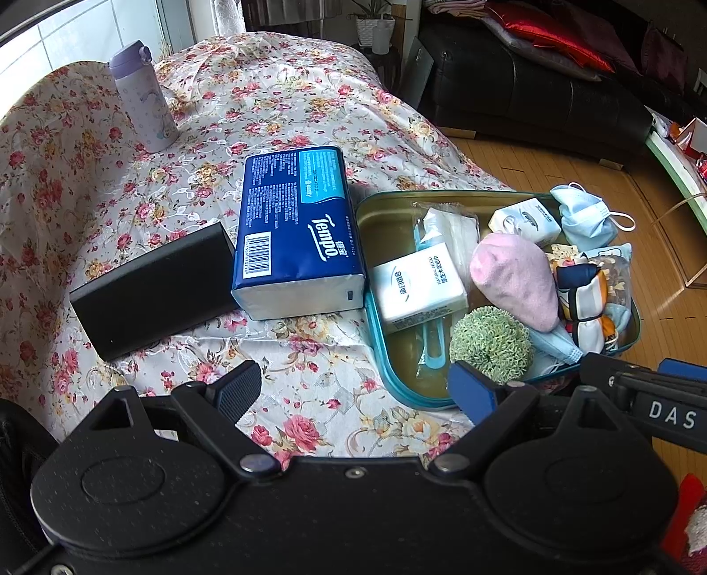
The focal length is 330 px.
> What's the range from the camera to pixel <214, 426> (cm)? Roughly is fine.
7cm
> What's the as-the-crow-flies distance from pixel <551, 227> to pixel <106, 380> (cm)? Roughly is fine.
50cm
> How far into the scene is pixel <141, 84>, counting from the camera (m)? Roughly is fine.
0.34m
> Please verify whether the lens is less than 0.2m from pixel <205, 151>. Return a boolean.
false
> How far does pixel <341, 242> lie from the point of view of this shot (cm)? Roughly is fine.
25cm
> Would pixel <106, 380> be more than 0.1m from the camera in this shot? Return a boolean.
true
